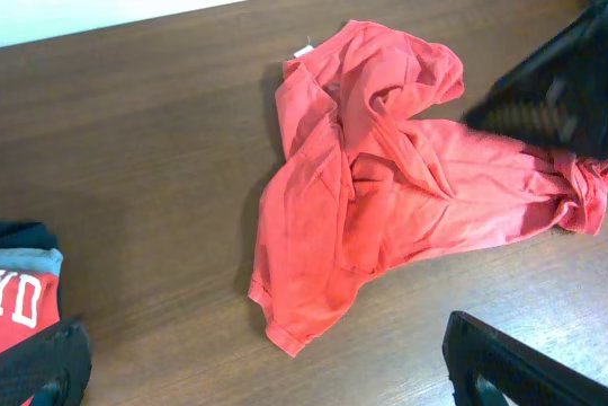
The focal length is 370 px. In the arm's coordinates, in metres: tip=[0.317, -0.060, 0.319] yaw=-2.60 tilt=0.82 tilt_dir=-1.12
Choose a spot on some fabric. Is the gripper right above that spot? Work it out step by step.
Fabric: at (398, 190)
Going straight down, the gripper lands at: (241, 339)
Offset right in the image: about 0.201 m
Offset up in the image: about 0.186 m
Image right, in the arm's axes = (cos(yaw), sin(yaw)) = (cos(-2.60), sin(-2.60)) = (-0.857, -0.516)
Image up, in the arm's axes = (-sin(yaw), cos(yaw)) = (0.516, -0.857)
Move = offset right * image right + offset up * image up = 0.201 * (-0.857, -0.516) + 0.186 * (0.516, -0.857) = (-0.076, -0.263) m
Goal = tip + move = (0.317, -0.060) + (-0.076, -0.263) = (0.241, -0.323) m
Length of the move = sqrt((-0.076)^2 + (-0.263)^2) = 0.274 m
Lined up (within 0.02 m)? 0.274 >= 0.02, so no
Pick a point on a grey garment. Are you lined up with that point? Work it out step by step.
Grey garment: at (33, 259)
Going straight down, the gripper lands at: (241, 339)
Offset right in the image: about -0.201 m
Offset up in the image: about 0.069 m
Image right, in the arm's axes = (cos(yaw), sin(yaw)) = (cos(-2.60), sin(-2.60)) = (-0.857, -0.516)
Image up, in the arm's axes = (-sin(yaw), cos(yaw)) = (0.516, -0.857)
Move = offset right * image right + offset up * image up = -0.201 * (-0.857, -0.516) + 0.069 * (0.516, -0.857) = (0.208, 0.045) m
Goal = tip + move = (0.317, -0.060) + (0.208, 0.045) = (0.525, -0.015) m
Length of the move = sqrt(0.208^2 + 0.045^2) = 0.213 m
Lined up (within 0.02 m)? 0.213 >= 0.02, so no
